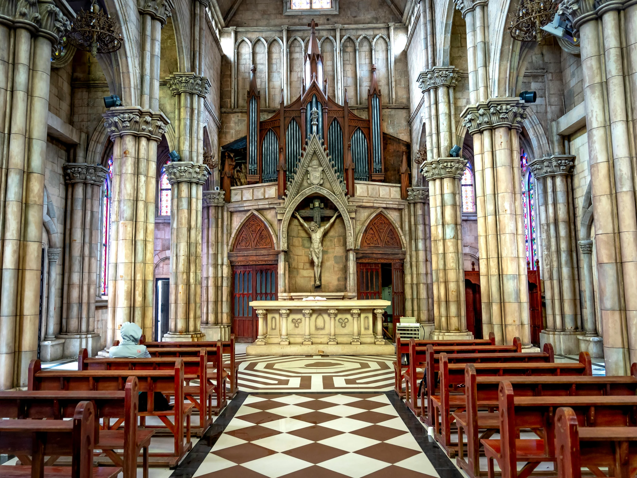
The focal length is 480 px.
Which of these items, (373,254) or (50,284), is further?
(373,254)

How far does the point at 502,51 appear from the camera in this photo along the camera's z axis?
36.4ft

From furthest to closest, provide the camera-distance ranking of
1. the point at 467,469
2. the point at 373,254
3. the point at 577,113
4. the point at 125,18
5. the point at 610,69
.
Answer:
the point at 373,254 > the point at 577,113 > the point at 125,18 > the point at 610,69 > the point at 467,469

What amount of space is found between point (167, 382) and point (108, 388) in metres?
0.62

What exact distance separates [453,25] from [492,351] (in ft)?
38.1

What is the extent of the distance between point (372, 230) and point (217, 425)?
1402 centimetres

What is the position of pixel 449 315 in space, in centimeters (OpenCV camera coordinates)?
(395, 231, 1454)

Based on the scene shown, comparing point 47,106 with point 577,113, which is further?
point 577,113

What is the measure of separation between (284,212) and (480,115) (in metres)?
9.16

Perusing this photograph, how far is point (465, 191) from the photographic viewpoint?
79.9ft

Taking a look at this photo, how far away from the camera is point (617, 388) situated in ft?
15.1

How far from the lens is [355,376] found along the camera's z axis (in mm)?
10540

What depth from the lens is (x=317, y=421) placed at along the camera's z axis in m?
6.83

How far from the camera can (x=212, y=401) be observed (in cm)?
799

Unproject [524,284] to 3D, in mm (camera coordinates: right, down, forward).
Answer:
(4602, 1018, 10843)

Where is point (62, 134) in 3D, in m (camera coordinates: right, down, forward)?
(-7.81, -3.17, 14.38)

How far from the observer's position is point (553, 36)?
15087mm

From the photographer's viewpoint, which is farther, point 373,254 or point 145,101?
point 373,254

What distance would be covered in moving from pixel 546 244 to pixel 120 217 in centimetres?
1282

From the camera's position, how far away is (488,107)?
36.8 feet

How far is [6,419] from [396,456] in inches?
153

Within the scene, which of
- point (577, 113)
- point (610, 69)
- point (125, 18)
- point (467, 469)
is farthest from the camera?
point (577, 113)

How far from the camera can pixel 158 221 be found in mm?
22838
